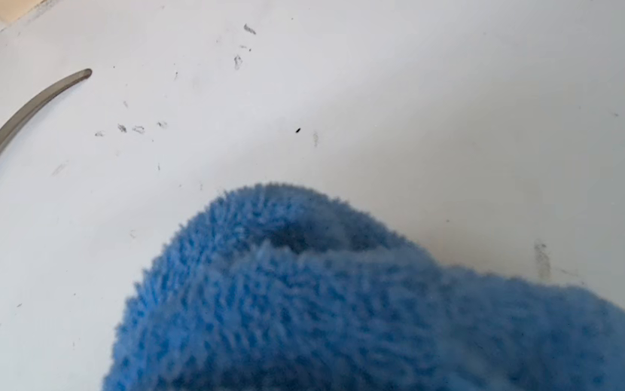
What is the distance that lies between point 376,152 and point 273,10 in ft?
0.41

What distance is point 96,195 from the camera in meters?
0.28

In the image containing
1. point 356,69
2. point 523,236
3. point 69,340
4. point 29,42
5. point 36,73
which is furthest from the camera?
point 29,42

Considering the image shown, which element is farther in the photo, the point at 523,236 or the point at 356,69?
the point at 356,69

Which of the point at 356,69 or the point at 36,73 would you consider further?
the point at 36,73

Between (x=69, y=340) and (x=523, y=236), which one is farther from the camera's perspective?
(x=69, y=340)

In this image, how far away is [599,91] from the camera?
9.30 inches

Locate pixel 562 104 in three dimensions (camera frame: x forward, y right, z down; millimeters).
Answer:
(237, 92, -34)

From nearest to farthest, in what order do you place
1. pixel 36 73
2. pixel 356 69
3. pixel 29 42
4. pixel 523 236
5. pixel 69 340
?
pixel 523 236, pixel 69 340, pixel 356 69, pixel 36 73, pixel 29 42

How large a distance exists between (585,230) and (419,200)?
2.11 inches

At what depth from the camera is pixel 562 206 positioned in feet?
0.71

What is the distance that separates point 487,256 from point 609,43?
10.0 centimetres

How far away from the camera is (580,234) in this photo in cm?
21.1

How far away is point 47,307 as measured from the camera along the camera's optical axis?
0.25 m

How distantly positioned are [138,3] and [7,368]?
26.8cm

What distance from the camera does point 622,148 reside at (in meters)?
0.22

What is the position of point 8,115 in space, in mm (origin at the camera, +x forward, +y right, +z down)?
(357, -242, -61)

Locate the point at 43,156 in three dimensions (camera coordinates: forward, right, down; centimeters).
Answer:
(31.9, -18.7, -2.6)

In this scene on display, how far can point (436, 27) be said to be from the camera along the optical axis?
10.84 inches

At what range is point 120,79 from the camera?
1.096ft

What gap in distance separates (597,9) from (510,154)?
2.93 inches

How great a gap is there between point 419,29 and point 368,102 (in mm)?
45

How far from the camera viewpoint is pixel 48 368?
0.23m
